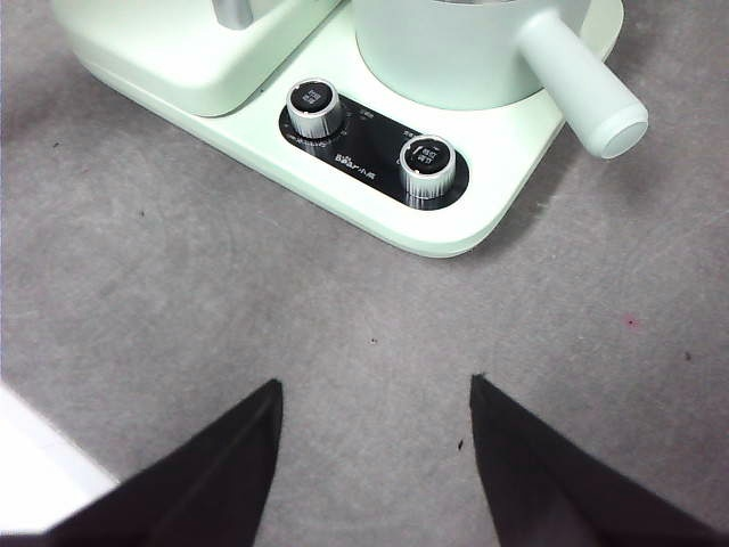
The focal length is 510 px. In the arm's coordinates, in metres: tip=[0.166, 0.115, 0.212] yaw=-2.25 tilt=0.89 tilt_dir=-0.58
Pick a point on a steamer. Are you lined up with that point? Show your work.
Steamer: pixel (457, 52)
Spot straight below the gripper: (413, 490)
Gap right in the picture ≈ 0.037 m
Gap up in the picture ≈ 0.219 m
Picture right, in the arm's axes = (cos(yaw), sin(yaw)) = (cos(-2.25), sin(-2.25)) = (-0.628, -0.778)
Picture up, in the arm's axes = (-sin(yaw), cos(yaw)) = (0.778, -0.628)
Move = gap right × picture right + gap up × picture up = 0.037 × (-0.628, -0.778) + 0.219 × (0.778, -0.628) = (0.147, -0.166) m
New position = tip + move = (0.166, 0.115) + (0.147, -0.166) = (0.313, -0.051) m
Length of the move = √(0.147² + (-0.166)²) = 0.222 m
Lined up (within 0.02 m)? 0.222 ≥ 0.02, so no
